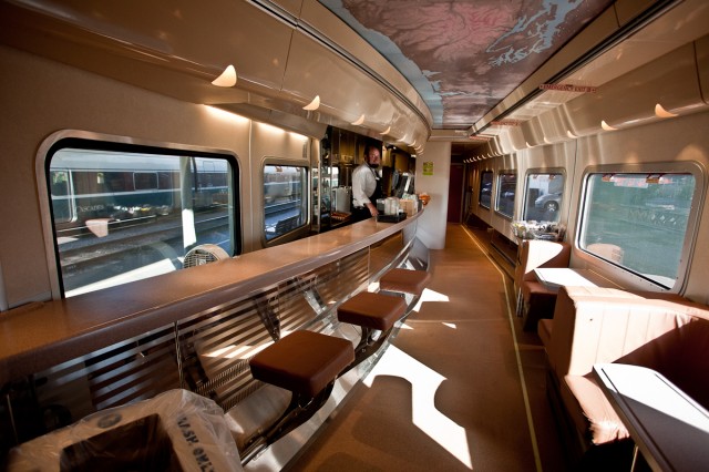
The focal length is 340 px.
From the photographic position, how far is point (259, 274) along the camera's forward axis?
1.83 meters

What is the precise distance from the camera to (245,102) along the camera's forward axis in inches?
102

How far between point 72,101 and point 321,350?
191 centimetres

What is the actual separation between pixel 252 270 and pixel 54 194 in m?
1.15

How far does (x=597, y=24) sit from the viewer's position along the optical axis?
220 centimetres

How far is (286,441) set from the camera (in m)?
2.12

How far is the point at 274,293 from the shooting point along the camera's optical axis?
7.44ft

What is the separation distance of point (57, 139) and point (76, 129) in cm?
13

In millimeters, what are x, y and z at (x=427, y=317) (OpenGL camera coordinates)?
(975, -1094, -4551)

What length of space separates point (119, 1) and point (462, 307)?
484 cm

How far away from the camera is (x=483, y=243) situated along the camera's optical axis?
10047 mm

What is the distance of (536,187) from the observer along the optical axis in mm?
6707

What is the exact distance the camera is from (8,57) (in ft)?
5.13

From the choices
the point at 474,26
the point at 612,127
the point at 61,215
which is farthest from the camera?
the point at 612,127

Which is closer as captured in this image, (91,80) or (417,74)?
(91,80)

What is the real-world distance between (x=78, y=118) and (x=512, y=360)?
4.08m

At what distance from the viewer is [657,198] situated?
11.0 ft

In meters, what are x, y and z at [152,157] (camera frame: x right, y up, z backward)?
(-1.53, 0.59, -2.56)

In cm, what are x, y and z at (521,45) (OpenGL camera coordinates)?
(135, 154, -274)

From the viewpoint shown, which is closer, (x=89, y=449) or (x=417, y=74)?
(x=89, y=449)

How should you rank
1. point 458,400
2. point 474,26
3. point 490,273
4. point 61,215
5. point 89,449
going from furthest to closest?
1. point 490,273
2. point 458,400
3. point 474,26
4. point 61,215
5. point 89,449

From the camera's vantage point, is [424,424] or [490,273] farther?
[490,273]

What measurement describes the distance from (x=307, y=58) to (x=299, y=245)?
1.31 m
